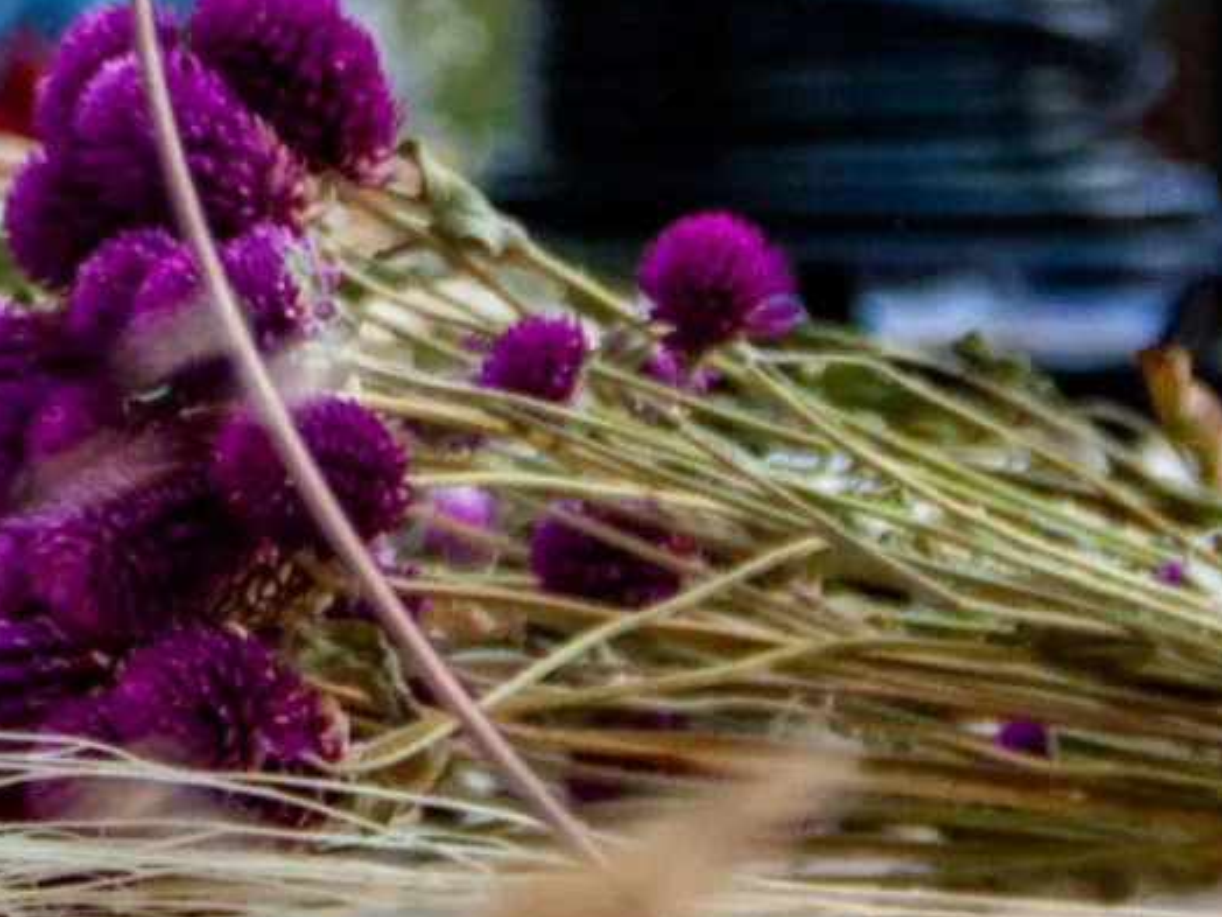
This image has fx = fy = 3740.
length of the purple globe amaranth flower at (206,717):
0.030 meters.
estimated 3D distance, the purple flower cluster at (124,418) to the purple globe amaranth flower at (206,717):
0.037 meters.
